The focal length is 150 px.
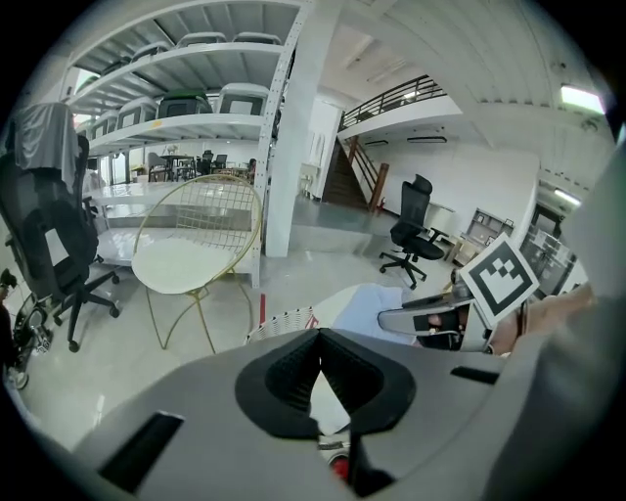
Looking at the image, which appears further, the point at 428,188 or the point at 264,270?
the point at 428,188

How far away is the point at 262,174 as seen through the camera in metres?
0.654

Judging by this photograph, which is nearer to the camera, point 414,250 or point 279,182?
point 279,182

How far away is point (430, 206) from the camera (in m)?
2.973

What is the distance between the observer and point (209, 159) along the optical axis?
440.2cm

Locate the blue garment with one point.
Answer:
(368, 303)

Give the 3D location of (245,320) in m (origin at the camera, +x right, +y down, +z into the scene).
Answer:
(-0.406, 0.378, 0.768)

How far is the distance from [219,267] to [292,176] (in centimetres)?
95.3

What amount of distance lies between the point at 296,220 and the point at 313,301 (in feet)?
3.044

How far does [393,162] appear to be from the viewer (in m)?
4.106

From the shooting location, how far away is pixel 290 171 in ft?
3.481

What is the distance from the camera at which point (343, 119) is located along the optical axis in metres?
5.006

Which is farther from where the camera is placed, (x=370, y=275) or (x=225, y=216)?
(x=370, y=275)

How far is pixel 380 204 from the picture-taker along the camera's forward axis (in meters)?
4.784

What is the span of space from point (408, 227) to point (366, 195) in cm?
338.2

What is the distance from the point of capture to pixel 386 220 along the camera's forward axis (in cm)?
298.9

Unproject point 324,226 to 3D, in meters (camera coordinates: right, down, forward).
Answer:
(0.099, -0.321, 1.639)

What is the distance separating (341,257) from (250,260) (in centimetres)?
104.5
